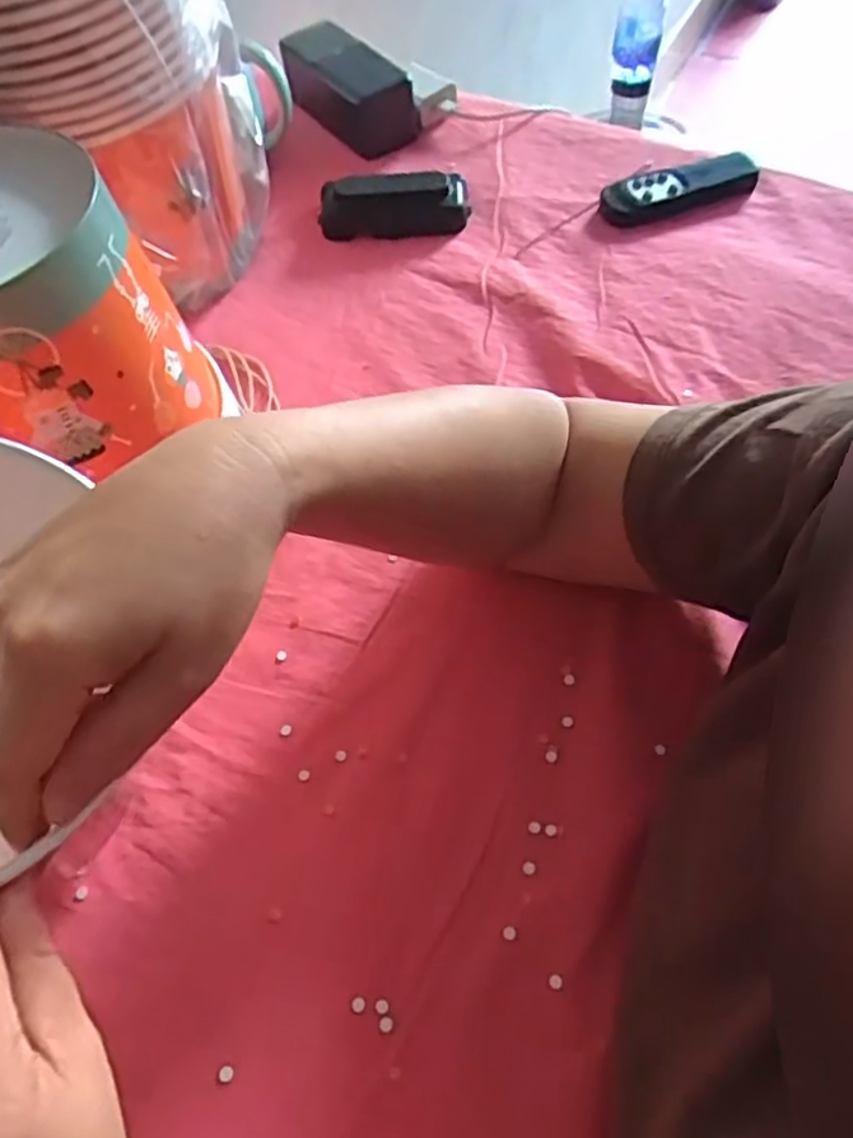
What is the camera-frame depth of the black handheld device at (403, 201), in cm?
56.6
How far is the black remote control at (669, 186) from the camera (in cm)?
56.4
